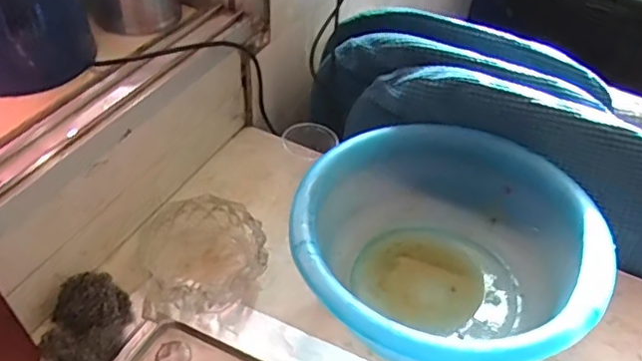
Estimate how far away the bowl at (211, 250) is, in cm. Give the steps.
Edges: (139, 257), (268, 257)
Actual size ≈ 14.4 cm
Size in the image = 268 - 139 = 129 px
Focal length ≈ 570 px
Depth = focal length * actual size / size in the image = 570 * 14.4 / 129 = 63.6 cm
